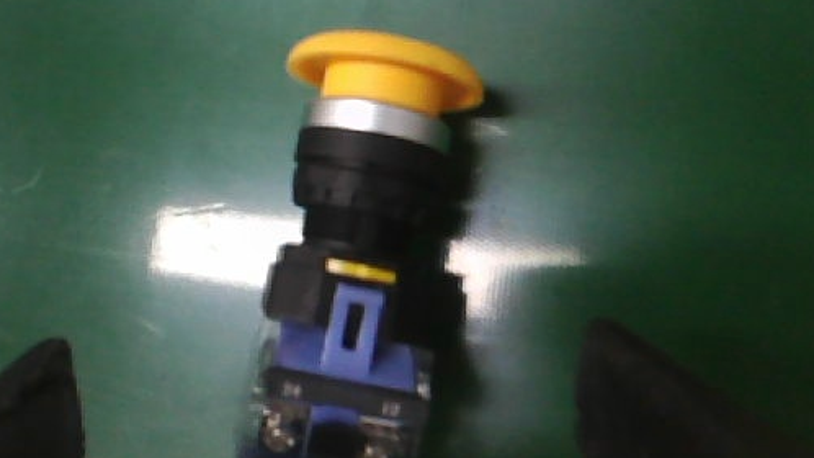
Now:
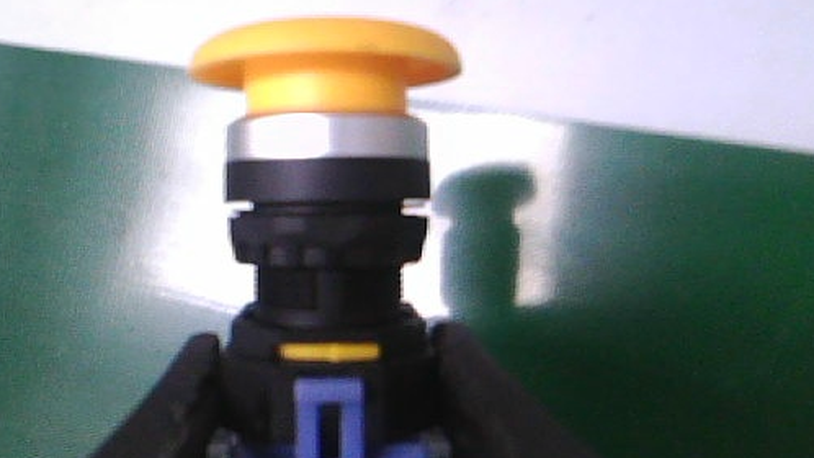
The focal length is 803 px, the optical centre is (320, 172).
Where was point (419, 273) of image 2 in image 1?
hidden
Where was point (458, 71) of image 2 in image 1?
moved
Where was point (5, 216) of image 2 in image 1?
out of view
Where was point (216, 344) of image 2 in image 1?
on the gripper
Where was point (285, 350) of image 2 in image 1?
moved
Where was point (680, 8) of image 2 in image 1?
out of view
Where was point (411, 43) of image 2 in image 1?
moved
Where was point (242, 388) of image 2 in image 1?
on the gripper
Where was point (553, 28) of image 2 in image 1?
out of view
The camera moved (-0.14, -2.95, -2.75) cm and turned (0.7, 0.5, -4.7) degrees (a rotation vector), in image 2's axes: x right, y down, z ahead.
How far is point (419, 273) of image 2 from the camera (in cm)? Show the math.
Same point in image 1: hidden, so can't triangulate
Depth by eye: about 20.6 cm
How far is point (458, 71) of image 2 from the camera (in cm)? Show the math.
Same point in image 1: it moved, so can't triangulate
Depth by eye: about 11.2 cm
